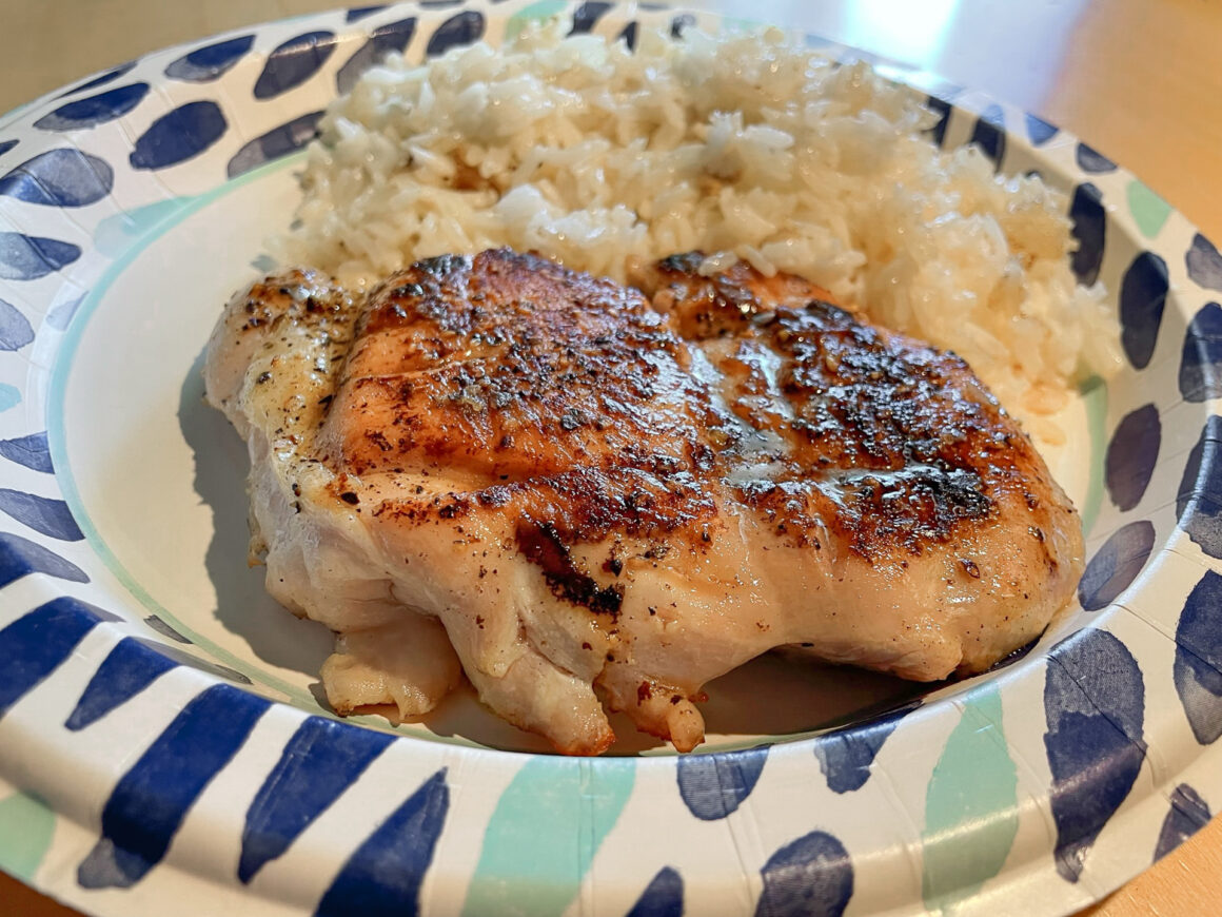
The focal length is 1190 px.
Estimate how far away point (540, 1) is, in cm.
28.5
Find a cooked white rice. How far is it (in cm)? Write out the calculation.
Location: (705, 188)
Edges: (327, 114), (1102, 291)
Apparent size = sqrt((1102 - 327)**2 + (291 - 114)**2) = 795 px
Actual size ~ 15.5 cm
Distance from the camera = focal length * actual size / apparent size = 1190 * 15.5 / 795 = 23.2 cm
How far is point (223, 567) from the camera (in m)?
0.180
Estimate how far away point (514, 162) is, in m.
0.236
